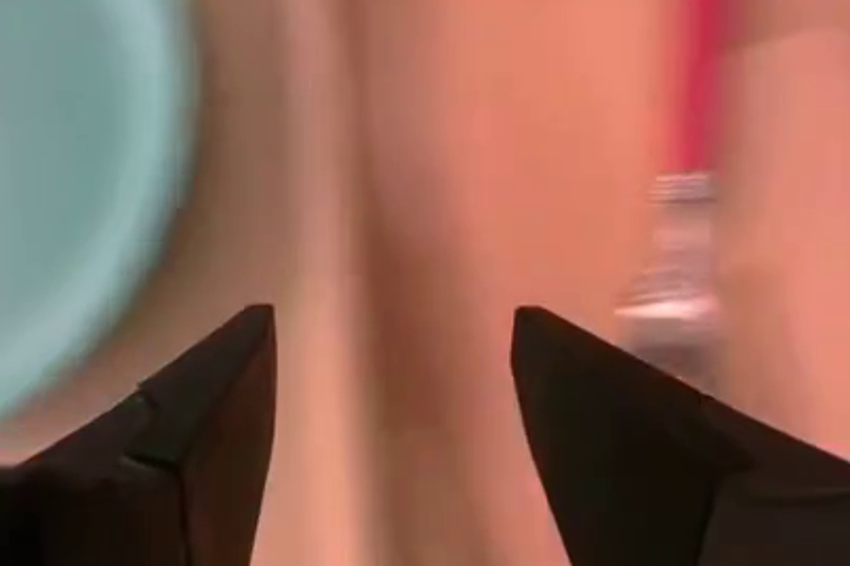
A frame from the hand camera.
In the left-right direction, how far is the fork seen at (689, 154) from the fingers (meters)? Around 0.11m to the right.
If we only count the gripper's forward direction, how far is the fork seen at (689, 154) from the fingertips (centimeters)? 13cm or so.
